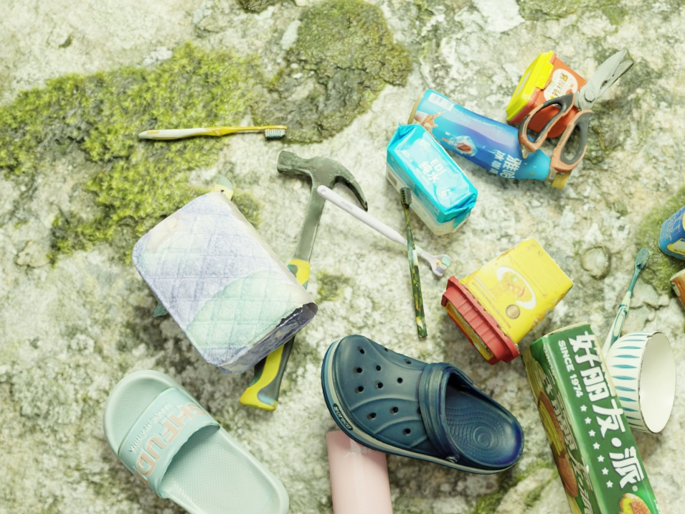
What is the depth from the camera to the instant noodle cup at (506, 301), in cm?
77.0
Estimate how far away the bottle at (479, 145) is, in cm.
85.7
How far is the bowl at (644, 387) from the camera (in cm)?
77.0
